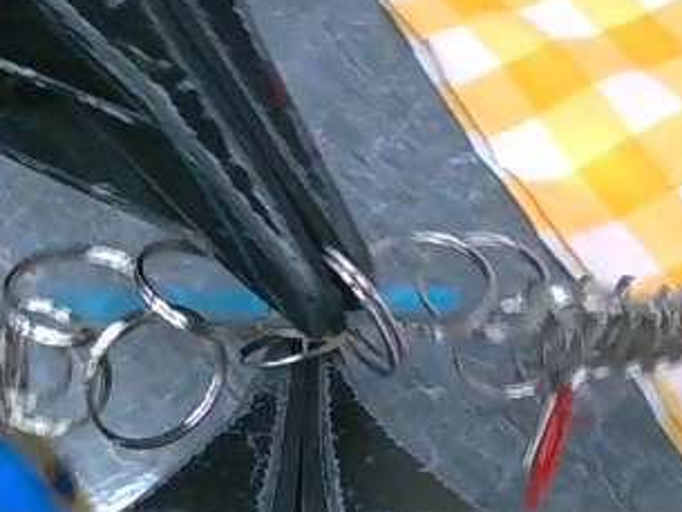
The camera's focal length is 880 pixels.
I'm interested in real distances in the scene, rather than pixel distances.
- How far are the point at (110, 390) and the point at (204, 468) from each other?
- Roughly 21.0 cm
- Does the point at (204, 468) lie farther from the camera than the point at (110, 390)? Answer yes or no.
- No
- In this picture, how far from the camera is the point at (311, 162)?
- Roughly 11.9 cm
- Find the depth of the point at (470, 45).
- Roughly 34.8 cm
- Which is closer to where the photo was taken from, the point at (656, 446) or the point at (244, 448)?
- The point at (244, 448)
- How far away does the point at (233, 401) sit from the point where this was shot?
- Roughly 29.0 cm
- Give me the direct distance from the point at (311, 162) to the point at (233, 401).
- Roughly 18.4 cm
